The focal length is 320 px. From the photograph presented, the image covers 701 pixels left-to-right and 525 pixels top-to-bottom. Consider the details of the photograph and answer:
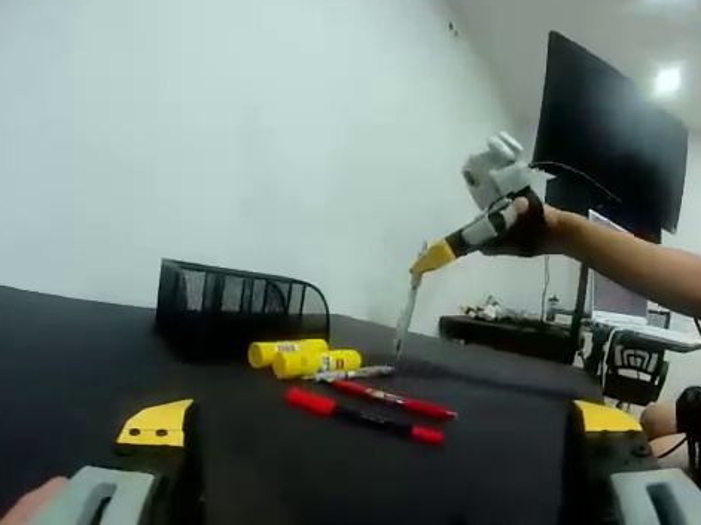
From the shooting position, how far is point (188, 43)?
46.9cm

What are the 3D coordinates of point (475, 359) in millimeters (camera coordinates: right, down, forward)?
(246, 193, 570)

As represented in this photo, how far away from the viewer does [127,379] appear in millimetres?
206

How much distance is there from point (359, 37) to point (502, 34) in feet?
4.628

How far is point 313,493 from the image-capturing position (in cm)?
13.7

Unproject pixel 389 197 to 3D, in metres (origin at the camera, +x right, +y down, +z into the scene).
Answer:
(0.127, -0.218, 1.027)

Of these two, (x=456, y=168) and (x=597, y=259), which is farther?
(x=456, y=168)

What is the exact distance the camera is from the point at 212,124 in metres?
0.563

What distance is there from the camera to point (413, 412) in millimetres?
275

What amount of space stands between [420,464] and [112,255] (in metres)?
0.570

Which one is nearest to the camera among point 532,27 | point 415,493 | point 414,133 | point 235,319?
point 415,493

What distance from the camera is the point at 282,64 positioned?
2.154 feet

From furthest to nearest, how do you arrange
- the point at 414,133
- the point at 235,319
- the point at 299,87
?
1. the point at 414,133
2. the point at 299,87
3. the point at 235,319

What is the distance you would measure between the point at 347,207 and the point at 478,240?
609mm

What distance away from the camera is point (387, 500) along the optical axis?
0.137 meters

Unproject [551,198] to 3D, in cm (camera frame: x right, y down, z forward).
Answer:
(90.6, -29.8, 119.9)

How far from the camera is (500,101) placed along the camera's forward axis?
5.977 ft

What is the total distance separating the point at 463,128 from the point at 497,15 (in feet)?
3.200

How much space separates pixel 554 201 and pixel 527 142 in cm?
135.1

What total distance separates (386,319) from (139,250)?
824mm

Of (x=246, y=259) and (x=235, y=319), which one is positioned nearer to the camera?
(x=235, y=319)

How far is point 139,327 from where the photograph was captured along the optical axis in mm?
361

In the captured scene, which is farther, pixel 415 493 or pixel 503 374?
pixel 503 374
